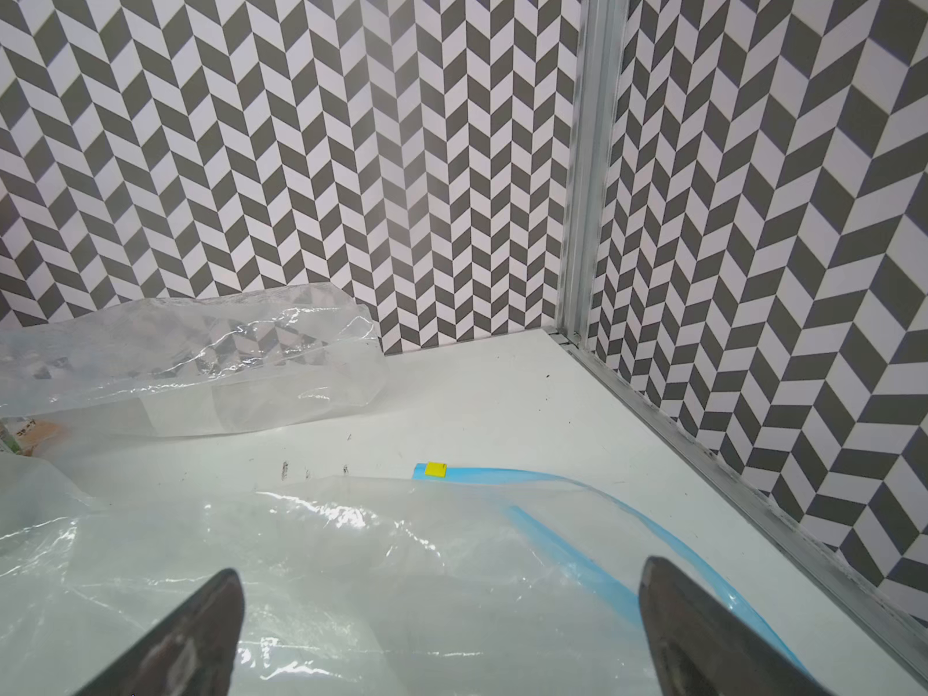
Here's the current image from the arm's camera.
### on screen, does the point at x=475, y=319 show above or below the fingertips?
above

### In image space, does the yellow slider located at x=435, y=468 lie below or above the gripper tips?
above

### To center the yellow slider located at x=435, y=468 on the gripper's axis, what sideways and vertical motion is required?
right 1.4 centimetres / down 11.4 centimetres

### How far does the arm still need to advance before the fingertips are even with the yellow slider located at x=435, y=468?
approximately 17.1 centimetres

